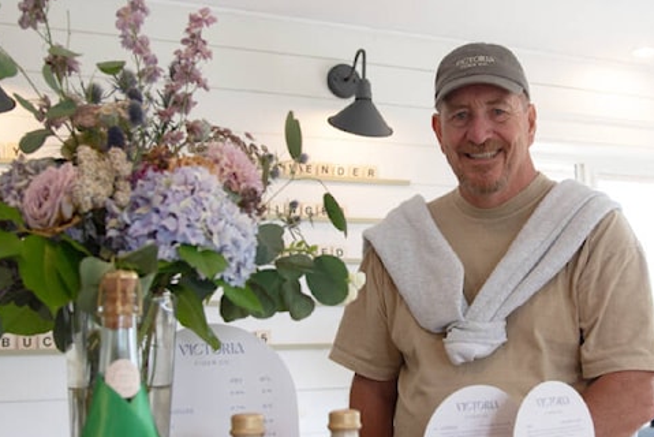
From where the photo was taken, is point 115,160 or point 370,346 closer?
point 115,160

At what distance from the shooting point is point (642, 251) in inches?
60.7

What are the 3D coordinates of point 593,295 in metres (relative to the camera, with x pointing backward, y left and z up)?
(-1.52, -0.46, -0.13)

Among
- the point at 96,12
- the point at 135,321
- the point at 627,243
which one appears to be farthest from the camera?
the point at 96,12

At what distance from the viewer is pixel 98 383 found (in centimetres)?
79

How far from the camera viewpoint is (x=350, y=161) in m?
3.68

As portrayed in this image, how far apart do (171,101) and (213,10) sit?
8.83ft

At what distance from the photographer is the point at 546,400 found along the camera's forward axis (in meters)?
1.00

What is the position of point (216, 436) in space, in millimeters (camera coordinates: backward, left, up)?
(-1044, 124, -246)

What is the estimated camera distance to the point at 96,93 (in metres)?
0.96

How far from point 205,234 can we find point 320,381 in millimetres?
2732

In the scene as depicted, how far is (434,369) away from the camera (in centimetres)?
164

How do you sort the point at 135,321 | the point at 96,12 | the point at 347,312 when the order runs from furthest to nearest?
the point at 96,12, the point at 347,312, the point at 135,321

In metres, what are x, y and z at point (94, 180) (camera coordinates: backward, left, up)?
(-0.87, 0.21, 0.03)

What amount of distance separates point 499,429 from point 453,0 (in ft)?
8.92

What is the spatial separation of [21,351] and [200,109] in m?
1.09

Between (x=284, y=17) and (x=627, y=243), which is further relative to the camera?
(x=284, y=17)

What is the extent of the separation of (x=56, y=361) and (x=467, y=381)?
2028 millimetres

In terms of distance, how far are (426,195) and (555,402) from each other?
2.81 m

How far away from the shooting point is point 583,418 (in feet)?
3.41

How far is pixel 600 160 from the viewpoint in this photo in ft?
14.1

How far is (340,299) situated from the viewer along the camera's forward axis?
100 centimetres

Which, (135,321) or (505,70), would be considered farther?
(505,70)
